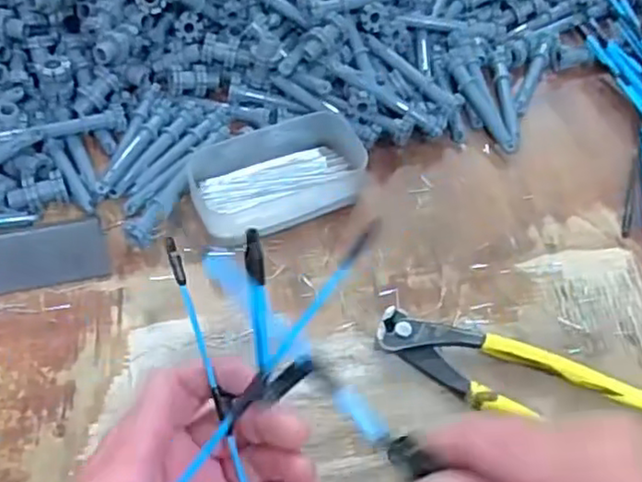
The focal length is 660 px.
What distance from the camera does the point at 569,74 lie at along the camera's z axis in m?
0.582

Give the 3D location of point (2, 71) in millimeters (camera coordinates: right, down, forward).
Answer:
(-232, -123, 464)

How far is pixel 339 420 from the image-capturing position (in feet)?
1.243

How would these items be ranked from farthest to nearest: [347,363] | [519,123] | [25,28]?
[519,123], [25,28], [347,363]

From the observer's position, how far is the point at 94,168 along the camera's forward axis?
465mm

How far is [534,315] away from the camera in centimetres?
42.7

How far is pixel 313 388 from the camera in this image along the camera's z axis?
388 mm

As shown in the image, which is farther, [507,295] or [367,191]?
[367,191]

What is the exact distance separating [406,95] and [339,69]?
0.057 meters

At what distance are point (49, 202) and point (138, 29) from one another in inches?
6.27

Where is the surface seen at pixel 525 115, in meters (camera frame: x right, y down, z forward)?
(0.166, -0.102, 0.544)

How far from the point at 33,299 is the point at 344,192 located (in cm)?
21.8

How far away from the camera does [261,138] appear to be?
0.477 meters

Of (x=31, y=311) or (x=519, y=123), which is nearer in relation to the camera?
(x=31, y=311)

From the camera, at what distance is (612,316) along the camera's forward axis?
0.433 metres

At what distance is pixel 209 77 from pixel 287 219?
145mm

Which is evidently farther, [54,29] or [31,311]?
[54,29]

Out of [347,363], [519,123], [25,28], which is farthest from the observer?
[519,123]

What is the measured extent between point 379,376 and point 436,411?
0.038 m

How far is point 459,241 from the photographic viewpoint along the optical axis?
457 millimetres

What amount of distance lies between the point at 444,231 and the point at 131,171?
225mm

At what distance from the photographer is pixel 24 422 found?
14.26 inches

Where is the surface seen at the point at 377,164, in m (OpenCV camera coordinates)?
(0.042, -0.058, 0.496)
